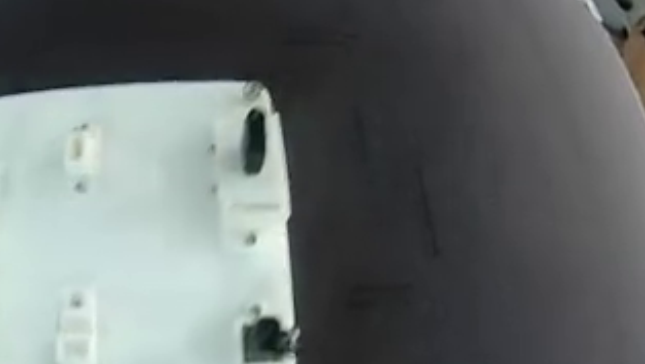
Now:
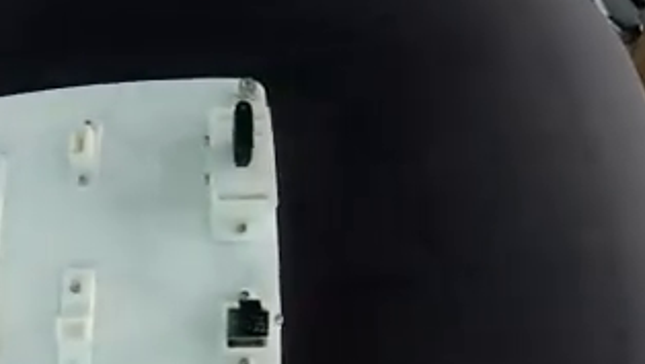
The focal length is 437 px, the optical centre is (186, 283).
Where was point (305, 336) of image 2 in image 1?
[317, 350]
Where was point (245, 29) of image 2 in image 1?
[246, 32]
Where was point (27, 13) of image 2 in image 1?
[18, 12]
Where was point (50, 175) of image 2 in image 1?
[45, 183]
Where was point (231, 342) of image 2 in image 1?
[247, 359]
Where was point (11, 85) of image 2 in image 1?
[2, 87]
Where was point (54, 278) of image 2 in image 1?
[53, 292]
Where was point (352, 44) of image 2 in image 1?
[354, 48]
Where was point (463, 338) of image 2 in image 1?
[470, 346]
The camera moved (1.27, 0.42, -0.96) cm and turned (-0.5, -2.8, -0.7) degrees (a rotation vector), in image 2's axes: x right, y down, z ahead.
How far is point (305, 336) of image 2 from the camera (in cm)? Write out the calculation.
Same point in image 1: (317, 350)
Lens distortion: small
With the camera's turn undone = (317, 350) rotated by (0.5, 2.8, 0.7) degrees = (340, 349)
Parallax in x = 340 − 305 = 35 px
Pixels from centre = 340 − 186 = 154 px
Depth = (focal length × move right − pixels from centre × move ahead) / parallax = (437 × 1.27 − 154 × (-0.96)) / 35 = (554.99 − (-147.84)) / 35 = 702.83 / 35 = 20.1 cm
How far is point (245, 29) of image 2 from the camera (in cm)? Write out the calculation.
Same point in image 1: (246, 32)
Lens distortion: too large to triangulate
Depth ≈ 23.5 cm
